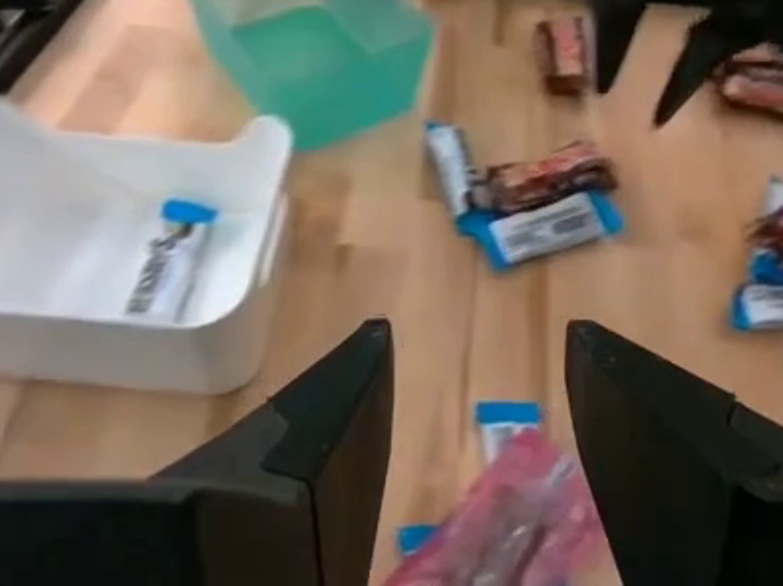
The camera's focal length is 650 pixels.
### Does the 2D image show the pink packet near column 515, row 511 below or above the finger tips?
below

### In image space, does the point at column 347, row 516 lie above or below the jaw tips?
below

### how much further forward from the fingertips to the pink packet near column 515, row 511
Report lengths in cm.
13.5 centimeters

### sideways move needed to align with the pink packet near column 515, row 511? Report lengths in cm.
3.2 centimeters right

